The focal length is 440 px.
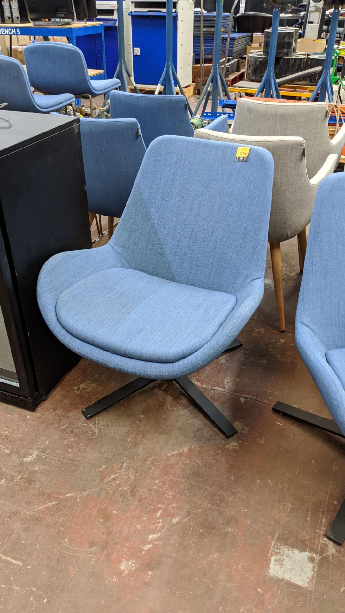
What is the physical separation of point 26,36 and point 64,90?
3.79 m

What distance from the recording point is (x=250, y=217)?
4.76ft

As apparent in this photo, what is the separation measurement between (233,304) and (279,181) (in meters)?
0.63

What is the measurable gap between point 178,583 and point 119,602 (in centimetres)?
15

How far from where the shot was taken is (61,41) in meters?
6.70

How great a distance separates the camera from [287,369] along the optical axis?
72.3 inches

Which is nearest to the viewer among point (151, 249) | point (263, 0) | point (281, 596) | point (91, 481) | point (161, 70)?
point (281, 596)

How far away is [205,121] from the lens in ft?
12.3

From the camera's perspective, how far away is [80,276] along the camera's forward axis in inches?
60.5

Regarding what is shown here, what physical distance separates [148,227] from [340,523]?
3.71ft

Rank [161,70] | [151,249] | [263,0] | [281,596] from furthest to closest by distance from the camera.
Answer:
[263,0] > [161,70] > [151,249] > [281,596]

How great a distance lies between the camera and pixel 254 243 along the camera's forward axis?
1443 millimetres

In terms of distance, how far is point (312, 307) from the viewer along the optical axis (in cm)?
128

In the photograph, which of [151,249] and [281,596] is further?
[151,249]

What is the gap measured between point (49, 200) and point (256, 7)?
10283mm

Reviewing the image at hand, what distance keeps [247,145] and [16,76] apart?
2.46 m

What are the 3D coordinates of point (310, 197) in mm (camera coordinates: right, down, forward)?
(592, -468, 1891)

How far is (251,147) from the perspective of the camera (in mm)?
1448

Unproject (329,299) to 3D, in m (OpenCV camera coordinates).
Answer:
(0.46, -0.02, 1.29)

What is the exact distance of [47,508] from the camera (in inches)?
51.3

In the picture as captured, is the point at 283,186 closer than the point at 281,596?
No

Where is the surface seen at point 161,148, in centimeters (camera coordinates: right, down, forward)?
(-4, -57, 158)

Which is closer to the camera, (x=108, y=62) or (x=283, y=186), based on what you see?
(x=283, y=186)
